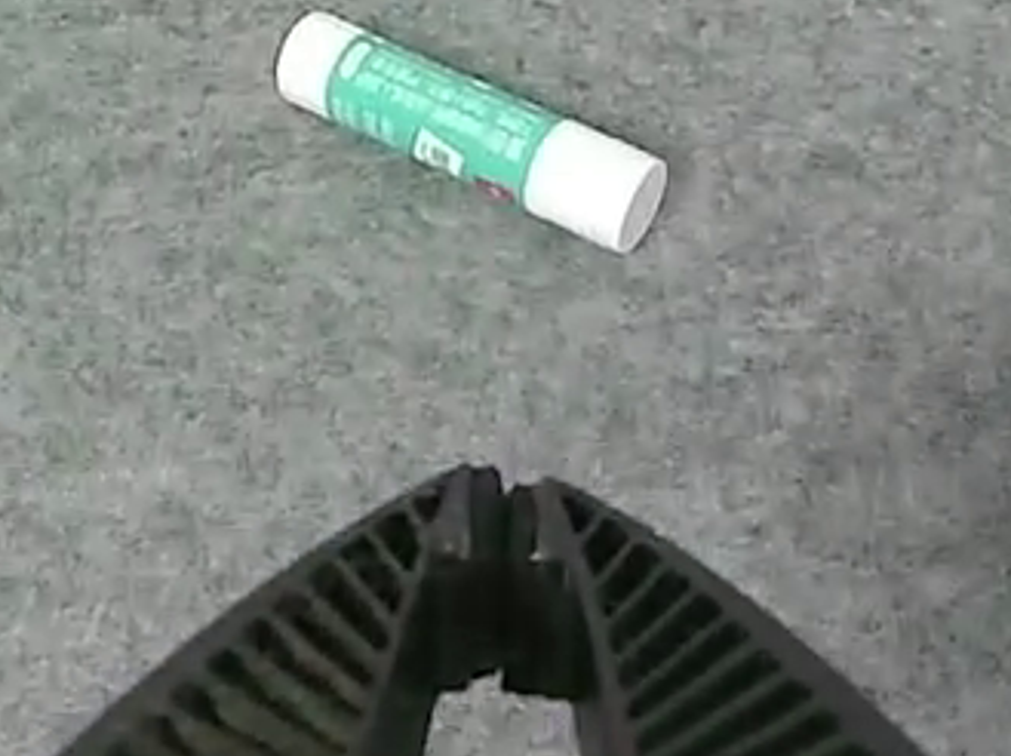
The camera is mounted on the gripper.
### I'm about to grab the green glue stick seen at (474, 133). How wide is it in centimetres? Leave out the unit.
2.0

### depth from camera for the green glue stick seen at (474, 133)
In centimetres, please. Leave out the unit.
27.9

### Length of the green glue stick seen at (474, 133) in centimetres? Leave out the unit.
8.8

